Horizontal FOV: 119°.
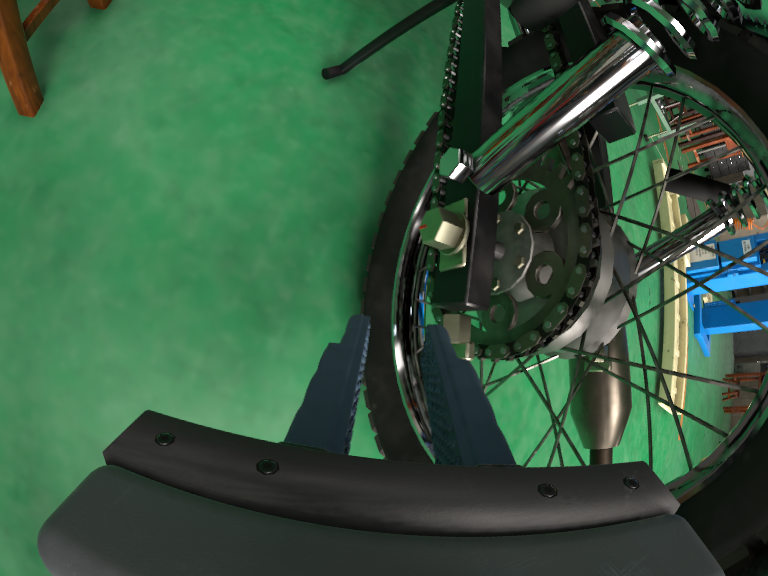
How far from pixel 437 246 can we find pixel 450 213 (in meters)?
0.024

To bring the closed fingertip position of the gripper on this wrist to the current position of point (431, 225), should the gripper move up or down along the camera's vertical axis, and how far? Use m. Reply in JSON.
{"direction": "up", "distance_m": 0.070}

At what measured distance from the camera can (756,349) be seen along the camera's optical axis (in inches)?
181.14

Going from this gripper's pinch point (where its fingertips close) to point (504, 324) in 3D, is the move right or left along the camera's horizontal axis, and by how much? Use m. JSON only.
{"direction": "right", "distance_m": 0.081}

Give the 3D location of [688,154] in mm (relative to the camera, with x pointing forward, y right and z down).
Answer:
(3481, 4024, -1764)

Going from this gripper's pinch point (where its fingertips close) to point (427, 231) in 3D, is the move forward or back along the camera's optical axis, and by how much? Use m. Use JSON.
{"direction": "forward", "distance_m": 0.034}

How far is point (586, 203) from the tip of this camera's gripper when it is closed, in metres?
0.149

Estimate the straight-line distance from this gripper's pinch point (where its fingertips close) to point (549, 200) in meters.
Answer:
0.148

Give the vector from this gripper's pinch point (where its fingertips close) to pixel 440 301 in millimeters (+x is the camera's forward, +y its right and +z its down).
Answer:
(45, 32, -20)

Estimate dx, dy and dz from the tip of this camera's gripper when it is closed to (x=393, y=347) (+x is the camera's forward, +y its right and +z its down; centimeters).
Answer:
(25.6, 0.5, 4.6)

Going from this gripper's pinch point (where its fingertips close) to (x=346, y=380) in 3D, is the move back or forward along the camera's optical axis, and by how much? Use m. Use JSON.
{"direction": "back", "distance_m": 0.079}

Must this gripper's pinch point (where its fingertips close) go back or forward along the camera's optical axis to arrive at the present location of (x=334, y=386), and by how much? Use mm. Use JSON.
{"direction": "back", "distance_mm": 85}

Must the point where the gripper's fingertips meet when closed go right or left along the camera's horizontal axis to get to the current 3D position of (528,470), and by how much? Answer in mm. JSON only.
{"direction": "right", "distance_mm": 26}

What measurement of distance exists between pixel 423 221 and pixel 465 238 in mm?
31

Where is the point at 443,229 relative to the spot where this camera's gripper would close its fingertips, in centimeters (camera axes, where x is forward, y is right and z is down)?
(2.4, 3.1, -6.6)

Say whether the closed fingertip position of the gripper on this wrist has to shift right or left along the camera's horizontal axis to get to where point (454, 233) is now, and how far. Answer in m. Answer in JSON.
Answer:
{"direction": "right", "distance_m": 0.039}

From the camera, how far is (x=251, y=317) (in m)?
0.461

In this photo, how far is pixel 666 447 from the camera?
1445 mm

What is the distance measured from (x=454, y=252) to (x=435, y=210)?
0.031 m

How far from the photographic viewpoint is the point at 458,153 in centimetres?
20.8
